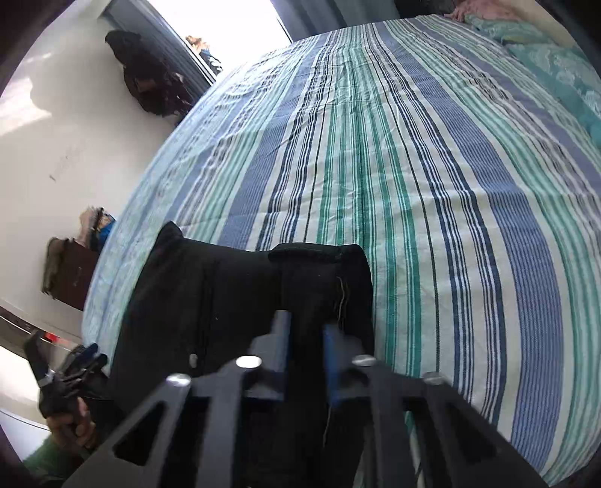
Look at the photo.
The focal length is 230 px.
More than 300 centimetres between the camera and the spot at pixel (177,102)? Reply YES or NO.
NO
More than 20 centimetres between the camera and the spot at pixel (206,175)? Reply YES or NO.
YES
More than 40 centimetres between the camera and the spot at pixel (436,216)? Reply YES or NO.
NO
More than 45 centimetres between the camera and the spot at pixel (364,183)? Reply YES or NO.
NO
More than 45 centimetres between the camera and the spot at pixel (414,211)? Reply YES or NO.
NO
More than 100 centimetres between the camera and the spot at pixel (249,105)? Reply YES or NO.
NO
